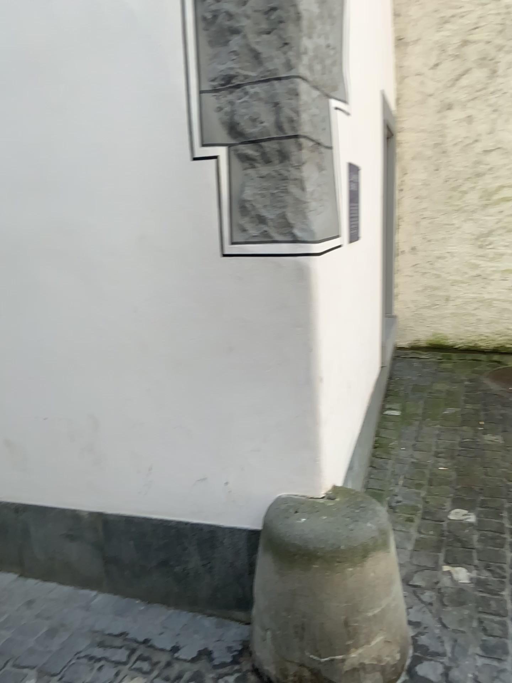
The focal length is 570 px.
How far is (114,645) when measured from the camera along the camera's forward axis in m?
1.86

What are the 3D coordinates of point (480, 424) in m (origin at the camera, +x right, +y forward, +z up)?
(1.27, 3.23, -0.48)

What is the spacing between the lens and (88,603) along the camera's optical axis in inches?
83.3

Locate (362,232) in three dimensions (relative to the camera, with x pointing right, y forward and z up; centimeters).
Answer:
(43, 230, 43)

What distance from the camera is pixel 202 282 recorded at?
173cm

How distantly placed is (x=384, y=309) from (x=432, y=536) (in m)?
1.94

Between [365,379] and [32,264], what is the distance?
1.38 meters

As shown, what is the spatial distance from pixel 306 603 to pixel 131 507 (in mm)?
782

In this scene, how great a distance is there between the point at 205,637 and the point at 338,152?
1.65 m

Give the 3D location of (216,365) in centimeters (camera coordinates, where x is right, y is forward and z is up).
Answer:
(-13, 177, -8)

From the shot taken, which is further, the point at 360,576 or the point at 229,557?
the point at 229,557

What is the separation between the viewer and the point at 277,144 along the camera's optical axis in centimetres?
156

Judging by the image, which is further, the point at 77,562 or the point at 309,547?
the point at 77,562

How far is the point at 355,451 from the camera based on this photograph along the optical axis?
269 centimetres

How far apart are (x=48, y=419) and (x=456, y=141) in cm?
359

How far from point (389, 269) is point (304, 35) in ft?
8.84

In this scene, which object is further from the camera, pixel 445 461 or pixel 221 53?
pixel 445 461

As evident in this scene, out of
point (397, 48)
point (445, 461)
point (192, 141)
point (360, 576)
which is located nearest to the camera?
point (360, 576)

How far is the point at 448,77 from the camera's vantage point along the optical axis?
166 inches

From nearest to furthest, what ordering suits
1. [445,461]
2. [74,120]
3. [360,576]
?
[360,576] → [74,120] → [445,461]

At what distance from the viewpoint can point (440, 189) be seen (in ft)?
14.3

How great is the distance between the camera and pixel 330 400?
1.78 m

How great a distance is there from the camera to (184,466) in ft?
6.20
